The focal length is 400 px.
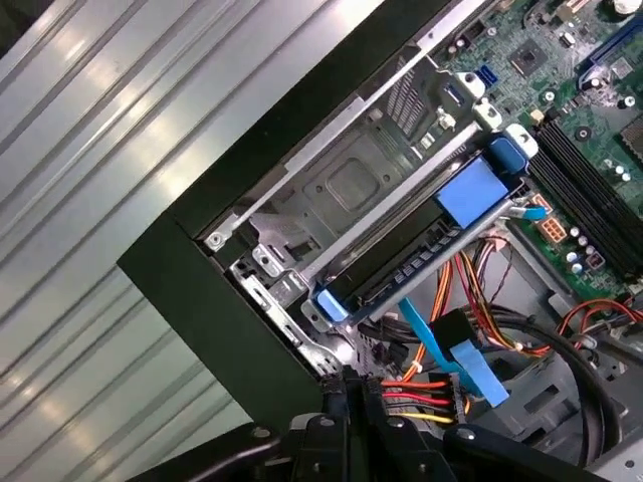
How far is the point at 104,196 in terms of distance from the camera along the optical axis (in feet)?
1.18

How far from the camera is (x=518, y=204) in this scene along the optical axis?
0.31m

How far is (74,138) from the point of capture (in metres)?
0.36

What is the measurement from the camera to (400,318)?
1.011 feet

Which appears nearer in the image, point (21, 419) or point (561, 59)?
point (561, 59)

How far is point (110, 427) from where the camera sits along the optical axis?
1.234 feet

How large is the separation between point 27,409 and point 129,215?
8.58 inches

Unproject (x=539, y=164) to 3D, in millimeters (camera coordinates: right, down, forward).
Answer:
(167, -63, 303)

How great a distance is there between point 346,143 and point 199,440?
0.992ft

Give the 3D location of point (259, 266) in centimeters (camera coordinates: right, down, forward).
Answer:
(-2.9, 1.0, 18.9)

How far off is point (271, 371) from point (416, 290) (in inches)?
7.49

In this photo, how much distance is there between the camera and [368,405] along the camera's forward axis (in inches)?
5.10

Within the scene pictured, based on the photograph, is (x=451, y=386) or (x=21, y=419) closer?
(x=451, y=386)

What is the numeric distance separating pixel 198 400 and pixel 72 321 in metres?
0.14

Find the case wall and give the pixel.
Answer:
[201,291]

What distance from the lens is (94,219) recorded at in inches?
14.31

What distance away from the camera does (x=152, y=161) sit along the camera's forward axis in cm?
35.5

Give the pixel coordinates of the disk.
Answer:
(412, 256)

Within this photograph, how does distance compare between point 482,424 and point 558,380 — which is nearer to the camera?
point 558,380

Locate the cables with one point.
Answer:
(414,397)
